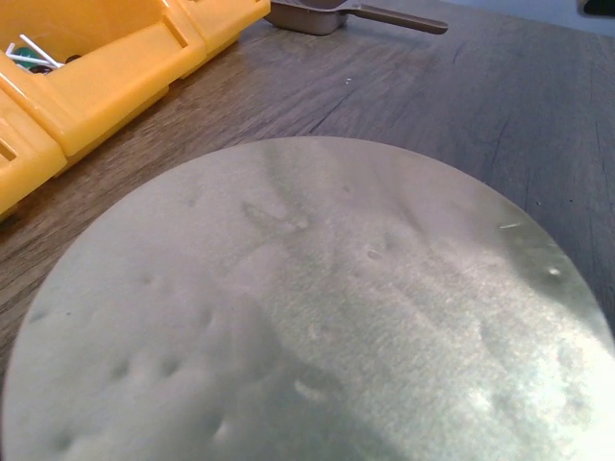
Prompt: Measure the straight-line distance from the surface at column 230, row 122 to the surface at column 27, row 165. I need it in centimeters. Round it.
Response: approximately 12 centimeters

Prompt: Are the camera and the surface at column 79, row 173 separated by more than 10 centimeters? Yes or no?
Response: yes

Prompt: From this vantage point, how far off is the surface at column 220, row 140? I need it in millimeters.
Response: approximately 208 millimeters

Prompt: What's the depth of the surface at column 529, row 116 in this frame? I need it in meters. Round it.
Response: approximately 0.27 meters

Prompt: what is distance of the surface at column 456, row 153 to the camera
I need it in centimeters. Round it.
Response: approximately 22 centimeters

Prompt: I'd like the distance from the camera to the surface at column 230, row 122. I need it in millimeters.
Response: approximately 223 millimeters

